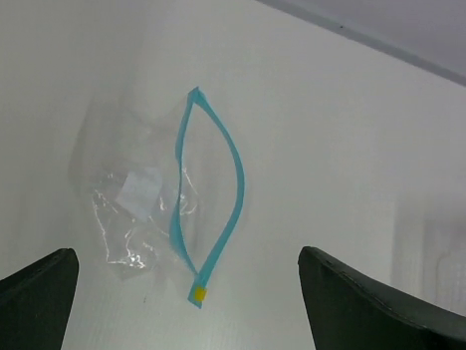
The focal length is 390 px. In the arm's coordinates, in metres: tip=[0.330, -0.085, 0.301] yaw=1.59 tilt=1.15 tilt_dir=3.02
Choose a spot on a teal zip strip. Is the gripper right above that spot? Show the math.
Teal zip strip: pixel (195, 97)
Spot straight below the gripper: (110, 292)
Error right in the image ≈ 0.092 m
Error up in the image ≈ 0.239 m
Image right, in the arm's axes = (cos(yaw), sin(yaw)) = (cos(1.59), sin(1.59)) = (-0.019, 1.000)
Image up, in the arm's axes = (-sin(yaw), cos(yaw)) = (-1.000, -0.019)
Move = error right × image right + error up × image up = 0.092 × (-0.019, 1.000) + 0.239 × (-1.000, -0.019) = (-0.241, 0.087) m
New position = tip + move = (0.330, -0.085) + (-0.241, 0.087) = (0.089, 0.002) m
Length of the move = √((-0.241)² + 0.087²) = 0.256 m
Lined up (within 0.02 m)? 0.256 ≥ 0.02, so no
